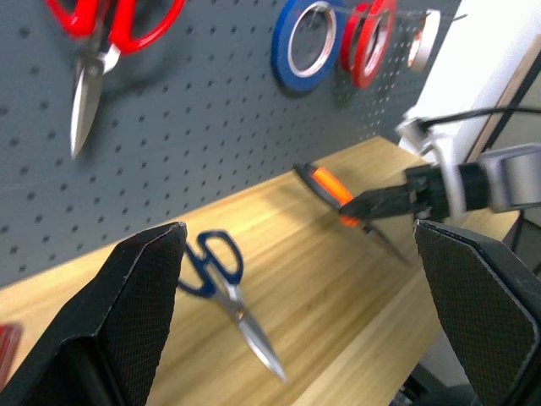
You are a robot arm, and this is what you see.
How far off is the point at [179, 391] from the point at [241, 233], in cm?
19 centimetres
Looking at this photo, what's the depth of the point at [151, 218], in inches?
15 inches
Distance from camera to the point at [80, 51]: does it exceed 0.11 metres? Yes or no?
yes
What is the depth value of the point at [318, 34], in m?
0.39 metres
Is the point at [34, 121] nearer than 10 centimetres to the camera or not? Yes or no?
no
